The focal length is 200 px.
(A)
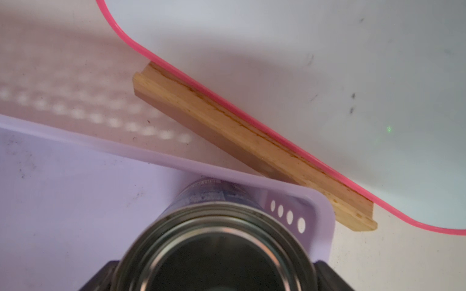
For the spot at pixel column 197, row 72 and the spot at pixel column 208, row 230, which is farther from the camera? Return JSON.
{"answer": "spot at pixel column 197, row 72"}
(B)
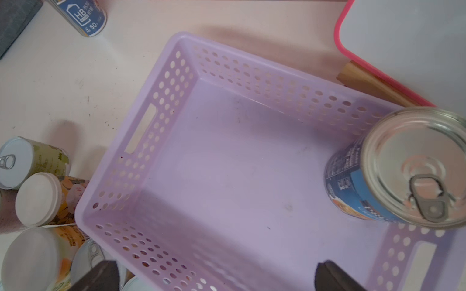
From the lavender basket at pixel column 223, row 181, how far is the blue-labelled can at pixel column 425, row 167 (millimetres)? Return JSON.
{"answer_mm": 209}
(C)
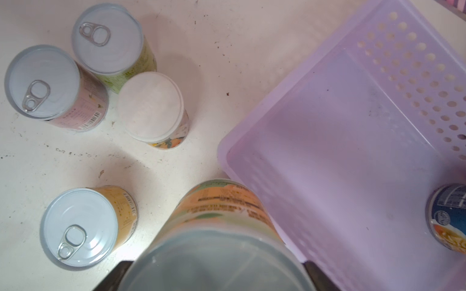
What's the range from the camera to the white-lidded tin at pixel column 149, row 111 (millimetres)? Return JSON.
{"answer_mm": 197}
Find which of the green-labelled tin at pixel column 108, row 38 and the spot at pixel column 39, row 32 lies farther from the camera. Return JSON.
{"answer": "spot at pixel column 39, row 32"}
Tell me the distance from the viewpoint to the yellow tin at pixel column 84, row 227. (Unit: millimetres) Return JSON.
{"answer_mm": 189}
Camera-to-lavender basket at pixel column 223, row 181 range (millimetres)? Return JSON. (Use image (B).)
{"answer_mm": 294}
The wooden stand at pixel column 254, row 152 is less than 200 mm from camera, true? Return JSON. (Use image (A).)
{"answer": true}
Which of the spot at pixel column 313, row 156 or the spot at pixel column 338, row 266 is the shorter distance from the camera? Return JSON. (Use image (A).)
{"answer": "spot at pixel column 313, row 156"}
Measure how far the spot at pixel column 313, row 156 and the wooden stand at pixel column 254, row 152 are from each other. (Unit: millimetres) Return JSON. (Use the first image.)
{"answer_mm": 43}
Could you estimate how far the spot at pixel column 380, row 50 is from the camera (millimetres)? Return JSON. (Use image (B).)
{"answer_mm": 234}
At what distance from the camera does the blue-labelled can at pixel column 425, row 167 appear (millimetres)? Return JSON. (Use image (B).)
{"answer_mm": 162}
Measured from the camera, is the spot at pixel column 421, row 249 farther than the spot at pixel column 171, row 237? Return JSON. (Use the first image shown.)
{"answer": true}
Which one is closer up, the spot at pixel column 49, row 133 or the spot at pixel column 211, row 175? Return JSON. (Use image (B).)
{"answer": "spot at pixel column 211, row 175"}
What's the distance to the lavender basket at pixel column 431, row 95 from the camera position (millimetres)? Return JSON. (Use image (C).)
{"answer_mm": 268}
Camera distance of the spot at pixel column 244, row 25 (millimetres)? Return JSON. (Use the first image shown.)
{"answer_mm": 97}
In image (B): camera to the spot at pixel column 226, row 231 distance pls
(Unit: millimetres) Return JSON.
{"answer_mm": 275}
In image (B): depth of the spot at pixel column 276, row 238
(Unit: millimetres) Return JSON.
{"answer_mm": 265}
